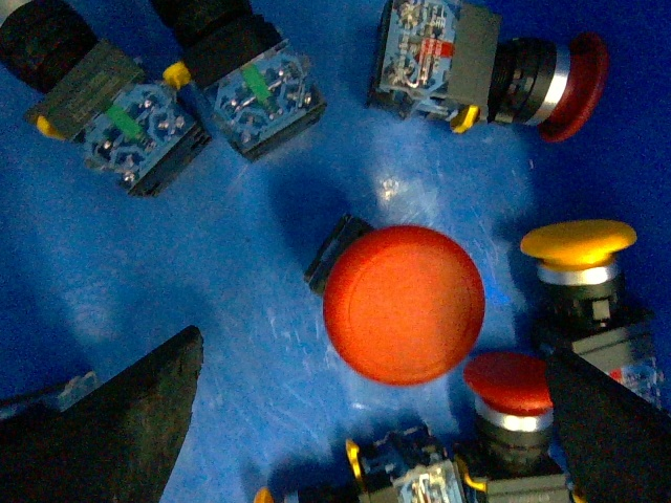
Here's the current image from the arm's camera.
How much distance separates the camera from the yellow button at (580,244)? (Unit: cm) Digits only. 14.5
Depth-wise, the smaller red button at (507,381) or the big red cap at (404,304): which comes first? big red cap
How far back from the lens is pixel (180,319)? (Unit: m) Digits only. 0.167
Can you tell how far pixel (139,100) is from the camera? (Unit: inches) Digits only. 5.2
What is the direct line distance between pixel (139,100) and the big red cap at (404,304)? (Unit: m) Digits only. 0.105
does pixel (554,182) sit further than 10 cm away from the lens yes
